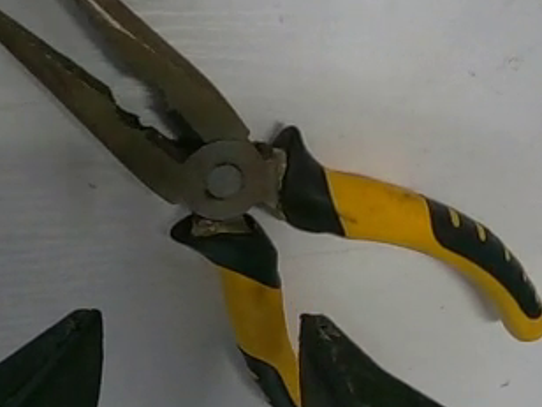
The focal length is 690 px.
From where this photo was taken, how far away is the spot at pixel x=388, y=88?
a: 15.7 centimetres
b: 30.7 centimetres
Answer: a: 15.7 centimetres
From where this photo was taken, how far away is the spot at pixel x=532, y=205?
a: 6.2 centimetres
b: 32.3 centimetres
c: 10.8 centimetres
d: 18.7 centimetres
Answer: d: 18.7 centimetres
From where this photo was taken, how far away is the spot at pixel x=30, y=402?
a: 9.4 centimetres
b: 2.1 centimetres
c: 3.4 centimetres
d: 5.7 centimetres
Answer: a: 9.4 centimetres
From where this photo was taken, how far away is the spot at pixel x=366, y=358?
a: 112.4 centimetres
b: 24.3 centimetres
c: 52.3 centimetres
d: 11.3 centimetres
Answer: d: 11.3 centimetres
From where this photo was taken, how far away is the spot at pixel x=361, y=143?
a: 16.2 centimetres
b: 26.7 centimetres
Answer: a: 16.2 centimetres
